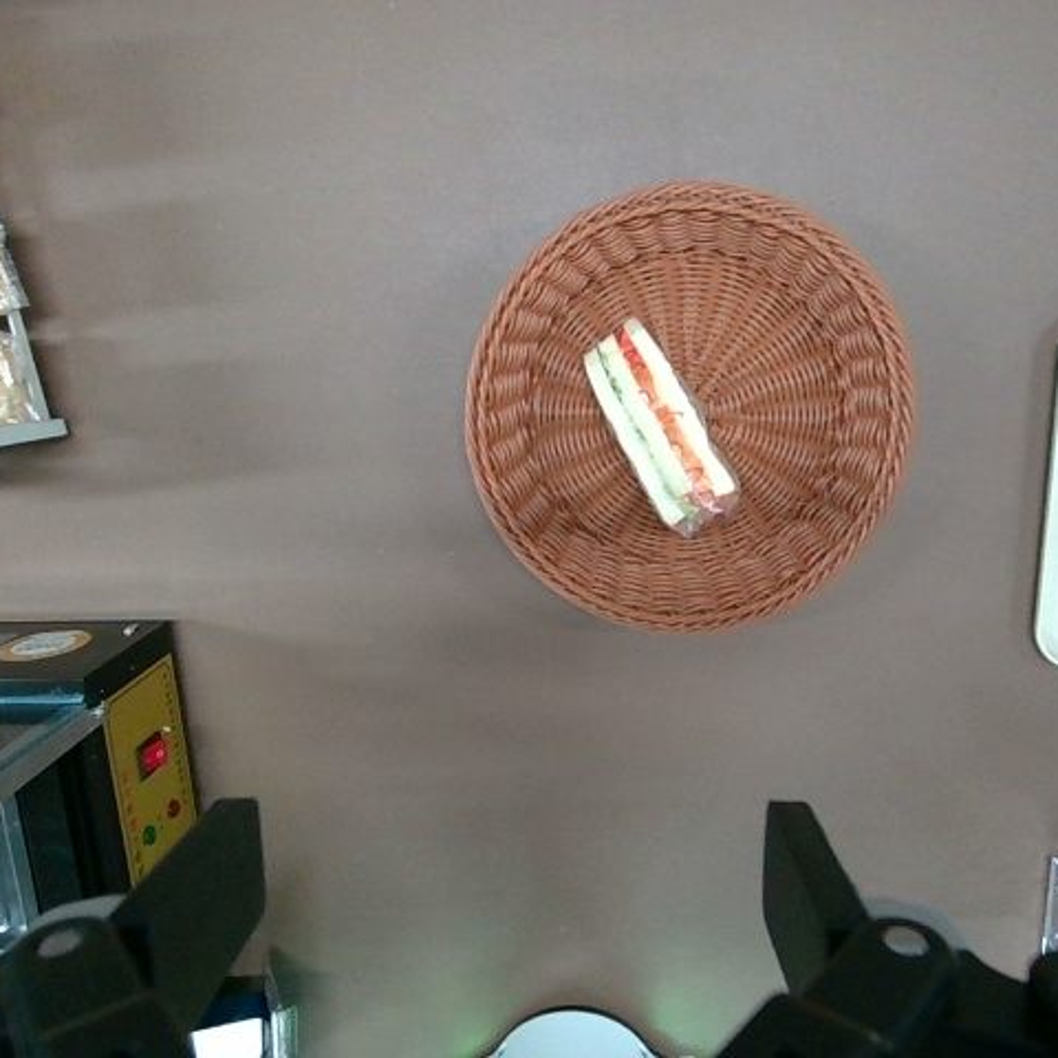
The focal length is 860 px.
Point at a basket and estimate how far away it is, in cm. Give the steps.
Pixel: (796, 289)
Opposite edges: (527, 569), (850, 247)
Apparent size = √((850 - 527)² + (569 - 247)²) = 456 px
Real size ≈ 29.4 cm
Distance from the camera = focal length × real size / apparent size = 860 × 29.4 / 456 = 55.4 cm
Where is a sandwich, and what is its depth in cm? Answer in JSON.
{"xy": [657, 428], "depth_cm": 52.6}
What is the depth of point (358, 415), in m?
0.622
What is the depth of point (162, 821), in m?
0.635
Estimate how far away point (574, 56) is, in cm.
55.9
